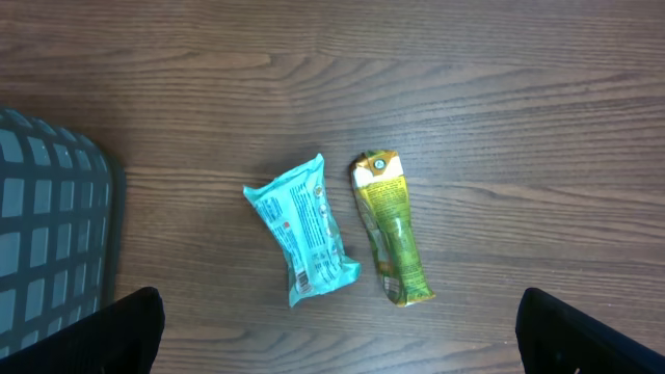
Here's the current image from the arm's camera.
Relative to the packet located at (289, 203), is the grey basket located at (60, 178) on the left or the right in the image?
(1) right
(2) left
2

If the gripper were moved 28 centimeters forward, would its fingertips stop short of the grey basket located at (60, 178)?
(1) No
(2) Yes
1

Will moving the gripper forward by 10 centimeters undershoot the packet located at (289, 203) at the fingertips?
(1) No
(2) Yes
2

